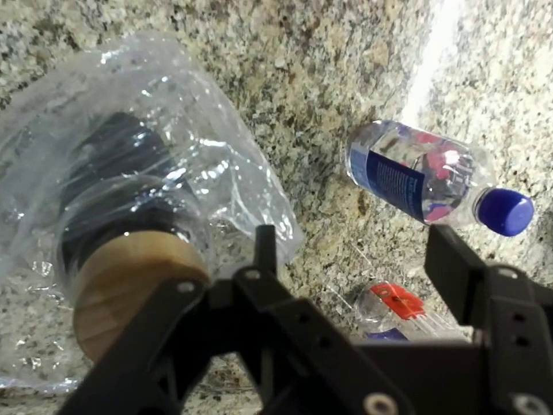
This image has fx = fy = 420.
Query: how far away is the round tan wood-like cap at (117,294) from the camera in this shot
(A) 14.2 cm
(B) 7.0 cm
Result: (A) 14.2 cm
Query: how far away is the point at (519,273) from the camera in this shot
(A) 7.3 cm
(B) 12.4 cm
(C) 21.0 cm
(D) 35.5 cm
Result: (B) 12.4 cm
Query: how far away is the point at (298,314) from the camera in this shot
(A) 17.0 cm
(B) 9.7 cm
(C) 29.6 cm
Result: (B) 9.7 cm
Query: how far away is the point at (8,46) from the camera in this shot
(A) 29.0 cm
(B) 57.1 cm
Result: (A) 29.0 cm
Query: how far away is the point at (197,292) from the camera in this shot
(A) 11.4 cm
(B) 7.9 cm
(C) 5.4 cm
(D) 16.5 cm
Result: (A) 11.4 cm
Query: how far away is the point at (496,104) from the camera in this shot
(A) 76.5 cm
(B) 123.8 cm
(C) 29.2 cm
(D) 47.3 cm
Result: (D) 47.3 cm
